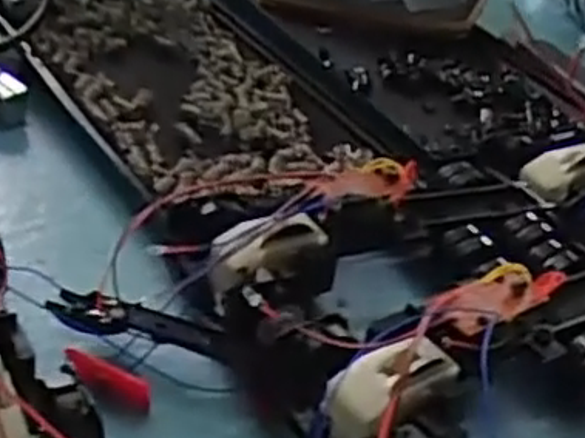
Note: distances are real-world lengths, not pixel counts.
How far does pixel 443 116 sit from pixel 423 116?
1.3cm

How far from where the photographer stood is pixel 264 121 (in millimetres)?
578

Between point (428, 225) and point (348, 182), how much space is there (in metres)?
0.05

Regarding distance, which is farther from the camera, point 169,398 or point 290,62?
point 290,62

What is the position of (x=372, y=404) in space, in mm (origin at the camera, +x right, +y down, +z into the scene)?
(29, 67, 353)

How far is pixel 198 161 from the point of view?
527 mm

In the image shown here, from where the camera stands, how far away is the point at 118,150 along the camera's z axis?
529mm

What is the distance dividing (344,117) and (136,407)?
0.28 meters

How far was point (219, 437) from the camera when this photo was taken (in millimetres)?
370

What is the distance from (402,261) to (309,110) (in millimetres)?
158

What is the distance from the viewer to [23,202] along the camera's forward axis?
19.47 inches

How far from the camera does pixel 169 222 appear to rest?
1.453 ft

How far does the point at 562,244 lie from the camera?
1.535 ft

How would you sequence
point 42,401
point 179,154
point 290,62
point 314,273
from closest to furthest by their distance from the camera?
point 42,401
point 314,273
point 179,154
point 290,62

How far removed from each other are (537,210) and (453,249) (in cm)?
6.3

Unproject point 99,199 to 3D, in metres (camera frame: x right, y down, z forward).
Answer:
(-0.099, -0.010, 0.499)

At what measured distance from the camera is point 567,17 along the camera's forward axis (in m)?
0.82

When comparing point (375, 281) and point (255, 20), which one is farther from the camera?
point (255, 20)

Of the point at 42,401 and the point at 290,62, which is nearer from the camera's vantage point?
the point at 42,401

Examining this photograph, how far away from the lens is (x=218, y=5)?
0.71 m

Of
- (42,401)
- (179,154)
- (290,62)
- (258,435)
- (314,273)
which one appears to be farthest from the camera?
(290,62)

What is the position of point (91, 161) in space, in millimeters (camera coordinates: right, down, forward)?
(-108, -31, 521)

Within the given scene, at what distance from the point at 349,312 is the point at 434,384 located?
0.10 metres
